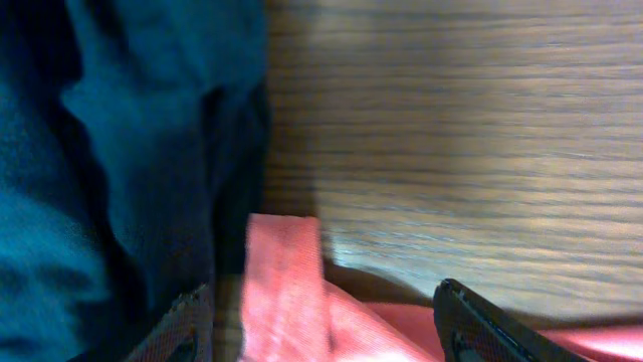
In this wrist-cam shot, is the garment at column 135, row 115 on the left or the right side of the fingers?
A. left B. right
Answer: A. left
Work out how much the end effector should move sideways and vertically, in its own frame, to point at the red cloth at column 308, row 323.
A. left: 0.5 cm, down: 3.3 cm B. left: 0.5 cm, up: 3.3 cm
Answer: A. left: 0.5 cm, down: 3.3 cm
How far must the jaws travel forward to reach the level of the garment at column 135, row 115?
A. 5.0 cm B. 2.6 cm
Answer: A. 5.0 cm
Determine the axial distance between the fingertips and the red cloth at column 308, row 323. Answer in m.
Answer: 0.019 m
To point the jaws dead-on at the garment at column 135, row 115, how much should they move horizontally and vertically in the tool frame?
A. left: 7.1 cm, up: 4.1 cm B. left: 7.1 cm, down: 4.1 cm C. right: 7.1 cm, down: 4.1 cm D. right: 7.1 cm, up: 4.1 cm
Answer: A. left: 7.1 cm, up: 4.1 cm
